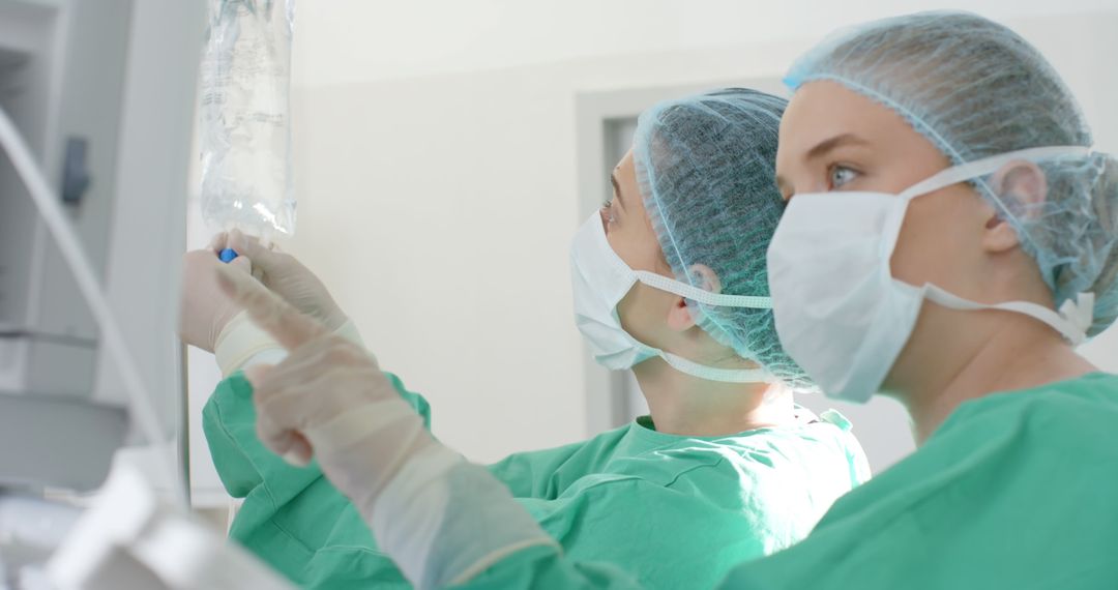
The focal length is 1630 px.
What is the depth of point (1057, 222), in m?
1.001
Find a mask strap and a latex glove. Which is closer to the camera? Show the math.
Mask strap: pixel (990, 168), depth: about 100.0 cm
Latex glove: pixel (285, 277), depth: about 128.5 cm
Comparison: 100.0 < 128.5
Closer: mask strap
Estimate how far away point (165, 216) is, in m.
0.806
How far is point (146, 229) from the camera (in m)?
0.798
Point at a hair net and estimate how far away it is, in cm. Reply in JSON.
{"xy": [717, 207], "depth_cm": 125.7}
